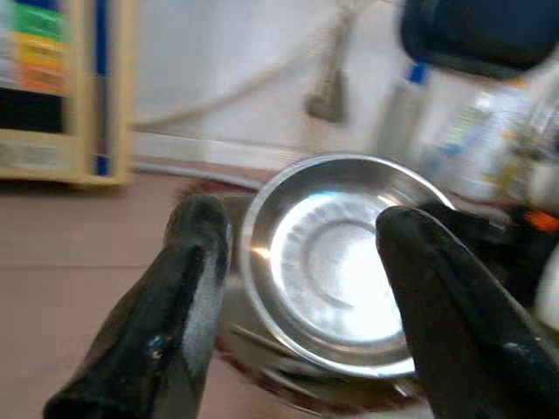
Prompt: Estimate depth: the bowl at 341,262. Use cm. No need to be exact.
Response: 25 cm

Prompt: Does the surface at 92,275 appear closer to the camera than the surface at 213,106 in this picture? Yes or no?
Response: yes

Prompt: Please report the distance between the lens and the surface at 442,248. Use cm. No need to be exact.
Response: 8 cm

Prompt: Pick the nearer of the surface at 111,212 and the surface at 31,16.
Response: the surface at 31,16

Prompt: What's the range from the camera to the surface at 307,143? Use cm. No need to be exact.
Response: 56 cm

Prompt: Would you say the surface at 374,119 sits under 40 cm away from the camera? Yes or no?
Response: no

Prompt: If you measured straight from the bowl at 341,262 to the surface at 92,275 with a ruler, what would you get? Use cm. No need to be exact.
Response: 17 cm

